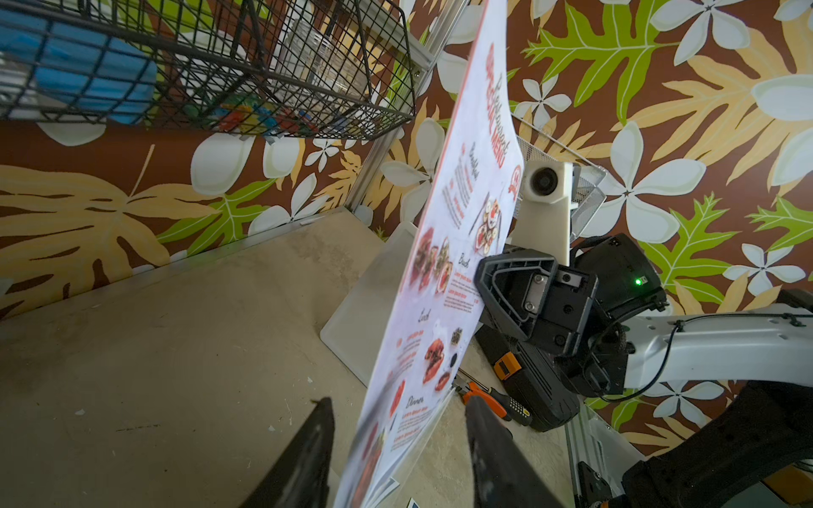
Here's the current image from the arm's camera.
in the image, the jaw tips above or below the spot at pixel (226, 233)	below
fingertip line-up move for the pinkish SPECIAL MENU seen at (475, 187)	right 3.4 cm; up 5.2 cm
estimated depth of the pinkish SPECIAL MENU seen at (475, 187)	13.7 cm
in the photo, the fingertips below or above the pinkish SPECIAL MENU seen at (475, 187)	below
